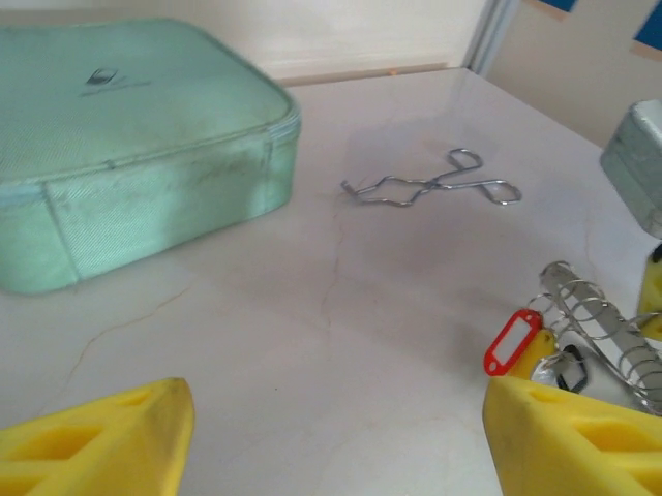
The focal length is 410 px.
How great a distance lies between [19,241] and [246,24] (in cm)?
40.6

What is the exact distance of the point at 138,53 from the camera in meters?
0.360

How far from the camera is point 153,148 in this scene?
0.890 feet

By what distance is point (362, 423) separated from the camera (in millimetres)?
254

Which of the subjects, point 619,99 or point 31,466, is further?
point 619,99

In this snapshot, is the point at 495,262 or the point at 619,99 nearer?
the point at 495,262

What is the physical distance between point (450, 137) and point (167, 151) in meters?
0.394

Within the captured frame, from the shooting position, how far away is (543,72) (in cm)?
72.7

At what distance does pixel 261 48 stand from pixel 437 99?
0.276m

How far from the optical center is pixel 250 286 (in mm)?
314

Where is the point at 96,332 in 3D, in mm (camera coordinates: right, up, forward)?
(-154, -56, 265)

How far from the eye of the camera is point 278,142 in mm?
323

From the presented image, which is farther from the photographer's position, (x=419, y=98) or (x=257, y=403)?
(x=419, y=98)

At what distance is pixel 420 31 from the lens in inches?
27.27

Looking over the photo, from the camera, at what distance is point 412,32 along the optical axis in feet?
2.244

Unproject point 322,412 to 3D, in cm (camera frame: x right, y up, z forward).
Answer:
(-0.6, -10.4, 25.4)

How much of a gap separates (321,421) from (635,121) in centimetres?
21.7
